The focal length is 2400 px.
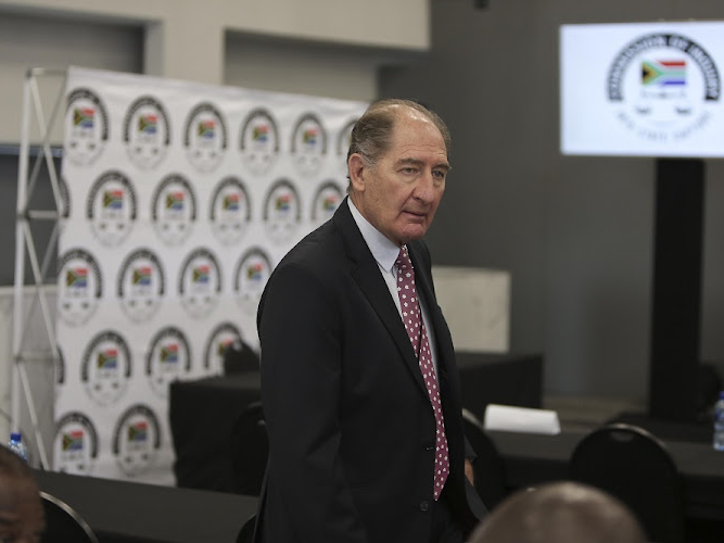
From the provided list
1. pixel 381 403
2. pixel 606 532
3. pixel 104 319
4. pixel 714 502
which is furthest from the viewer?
pixel 104 319

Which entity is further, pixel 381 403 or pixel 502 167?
pixel 502 167

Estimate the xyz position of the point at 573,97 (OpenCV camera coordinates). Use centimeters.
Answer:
(145, -119, 1642)

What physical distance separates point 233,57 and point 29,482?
17094 millimetres

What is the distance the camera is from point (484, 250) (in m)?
22.5

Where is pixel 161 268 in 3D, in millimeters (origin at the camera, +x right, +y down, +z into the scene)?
(-1170, -16, 13971)

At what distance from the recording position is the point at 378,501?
14.5 ft

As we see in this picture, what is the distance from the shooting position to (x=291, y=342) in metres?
4.30

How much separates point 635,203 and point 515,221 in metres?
1.57

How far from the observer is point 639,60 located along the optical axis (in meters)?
16.1

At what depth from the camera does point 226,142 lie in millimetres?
14624

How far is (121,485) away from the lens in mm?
7300

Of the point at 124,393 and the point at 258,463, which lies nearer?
the point at 258,463

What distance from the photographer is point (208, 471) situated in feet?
39.0

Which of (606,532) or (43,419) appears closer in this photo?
(606,532)

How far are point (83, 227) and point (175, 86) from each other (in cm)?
133

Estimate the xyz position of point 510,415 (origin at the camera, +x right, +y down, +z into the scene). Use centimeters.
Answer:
(62, 60, 995)

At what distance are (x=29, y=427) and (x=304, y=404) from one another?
924 centimetres

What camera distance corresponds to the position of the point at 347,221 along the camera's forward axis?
4.65 metres

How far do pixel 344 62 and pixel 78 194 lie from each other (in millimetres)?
8655

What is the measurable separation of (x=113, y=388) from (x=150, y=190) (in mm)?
1183

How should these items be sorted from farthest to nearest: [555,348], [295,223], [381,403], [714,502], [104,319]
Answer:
1. [555,348]
2. [295,223]
3. [104,319]
4. [714,502]
5. [381,403]

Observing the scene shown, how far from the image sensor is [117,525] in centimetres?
629
